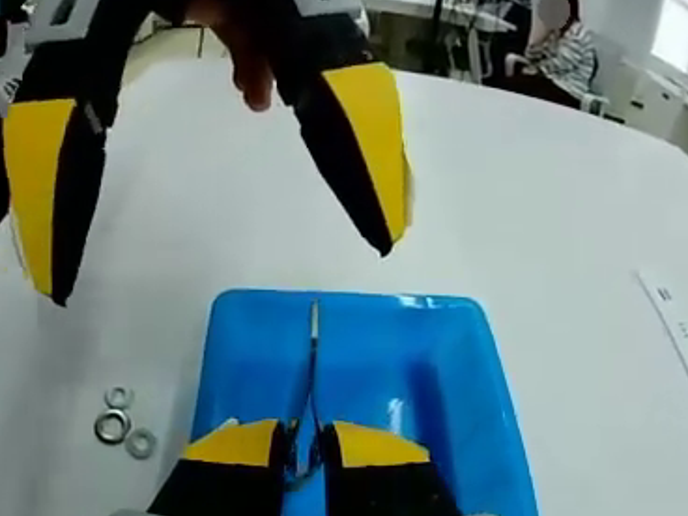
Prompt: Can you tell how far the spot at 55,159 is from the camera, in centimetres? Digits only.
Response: 7.1

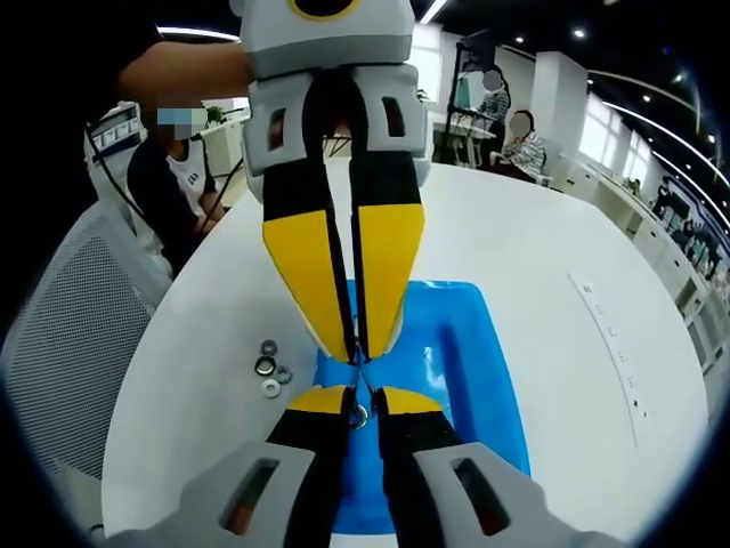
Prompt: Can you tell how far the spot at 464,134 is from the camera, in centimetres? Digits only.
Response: 166.6

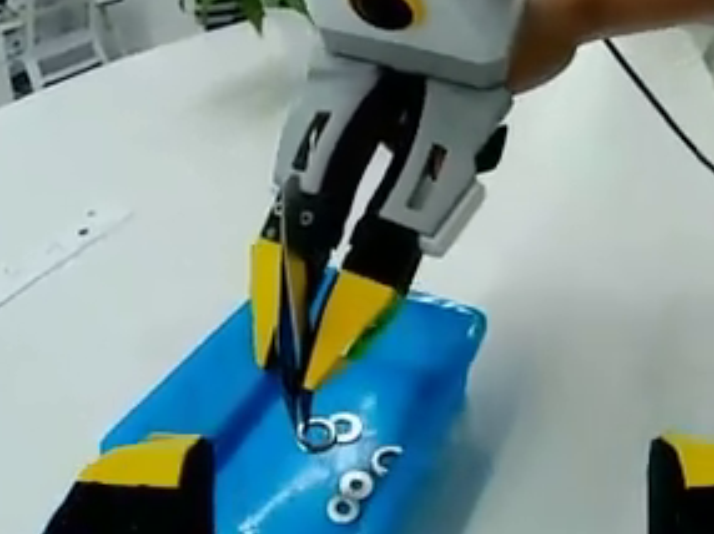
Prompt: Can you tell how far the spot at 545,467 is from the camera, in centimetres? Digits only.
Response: 24.6

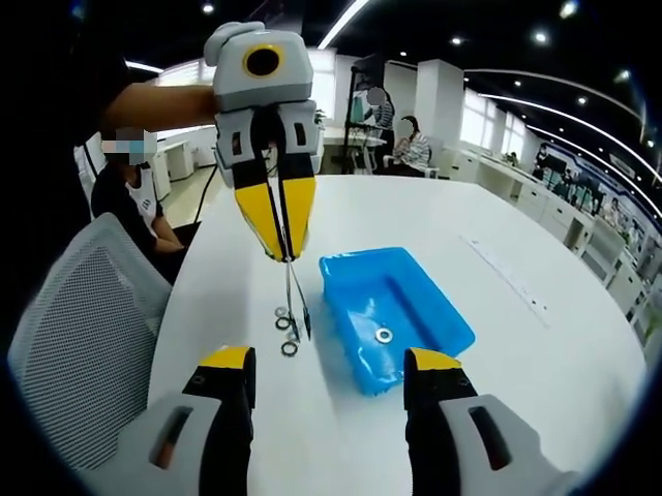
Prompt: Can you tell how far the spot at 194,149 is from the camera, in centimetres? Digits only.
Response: 340.3

